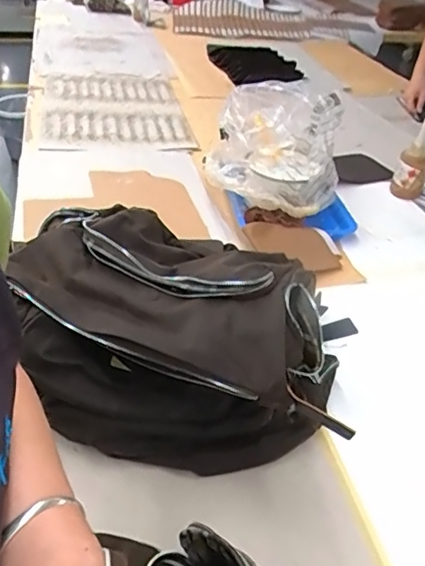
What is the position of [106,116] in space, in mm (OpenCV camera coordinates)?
(-266, -418, 1289)

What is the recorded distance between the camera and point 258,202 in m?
0.907

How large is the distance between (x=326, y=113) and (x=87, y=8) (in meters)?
1.624

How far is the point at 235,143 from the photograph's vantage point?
0.921 metres

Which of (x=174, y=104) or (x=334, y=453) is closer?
(x=334, y=453)

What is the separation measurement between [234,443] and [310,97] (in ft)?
2.049

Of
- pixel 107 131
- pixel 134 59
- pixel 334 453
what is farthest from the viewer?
pixel 134 59

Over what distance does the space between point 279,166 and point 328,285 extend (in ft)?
0.786

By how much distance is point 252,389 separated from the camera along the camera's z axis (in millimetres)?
433

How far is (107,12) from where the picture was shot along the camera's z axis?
80.79 inches

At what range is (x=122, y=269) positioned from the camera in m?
0.513

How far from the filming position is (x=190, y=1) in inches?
86.48

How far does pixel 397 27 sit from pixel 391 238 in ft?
4.950

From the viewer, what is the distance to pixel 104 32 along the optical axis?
1.805m

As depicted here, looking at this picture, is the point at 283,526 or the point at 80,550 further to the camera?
the point at 283,526

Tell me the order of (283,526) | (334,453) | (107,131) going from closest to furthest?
(283,526), (334,453), (107,131)

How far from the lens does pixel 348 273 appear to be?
866 millimetres

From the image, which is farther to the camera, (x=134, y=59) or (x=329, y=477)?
(x=134, y=59)

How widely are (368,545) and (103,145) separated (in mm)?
964

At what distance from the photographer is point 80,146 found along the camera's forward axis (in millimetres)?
1158

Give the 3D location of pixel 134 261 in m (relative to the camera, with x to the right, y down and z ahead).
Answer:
(-0.079, -0.022, 0.517)

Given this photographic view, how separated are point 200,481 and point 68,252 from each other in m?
0.278

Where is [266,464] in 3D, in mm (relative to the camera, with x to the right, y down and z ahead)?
(60, 199, 556)
